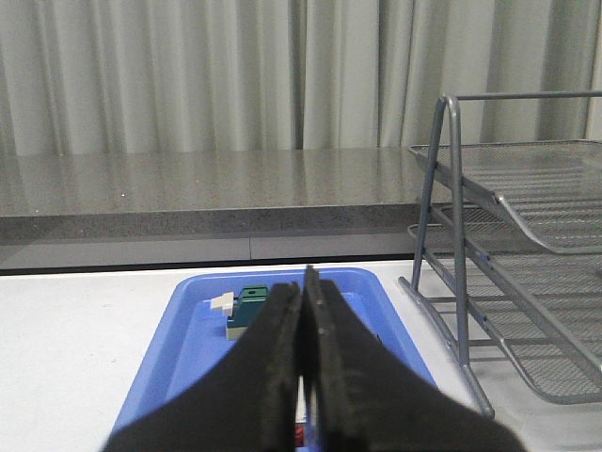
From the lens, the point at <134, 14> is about 122 cm away.
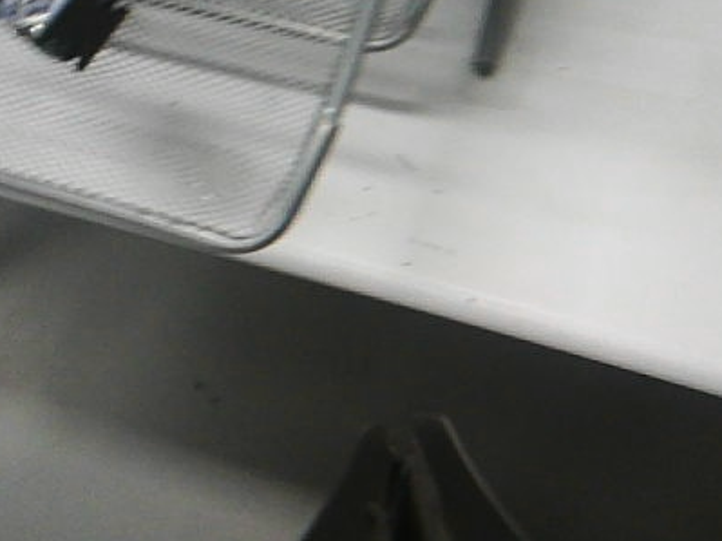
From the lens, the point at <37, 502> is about 114 cm away.
